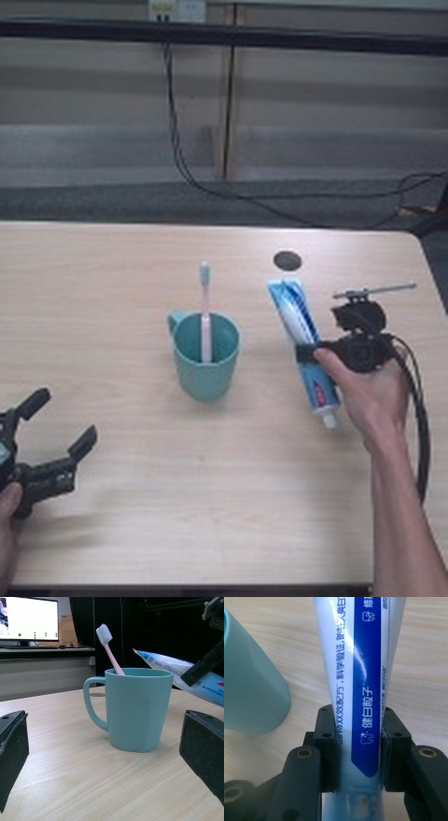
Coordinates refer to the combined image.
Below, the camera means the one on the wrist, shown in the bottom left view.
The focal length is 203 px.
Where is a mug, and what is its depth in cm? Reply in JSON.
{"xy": [134, 709], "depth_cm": 24.3}
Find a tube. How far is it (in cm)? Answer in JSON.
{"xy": [203, 681], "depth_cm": 32.1}
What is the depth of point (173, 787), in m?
0.200
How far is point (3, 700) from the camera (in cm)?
148.4
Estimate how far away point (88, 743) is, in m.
0.289
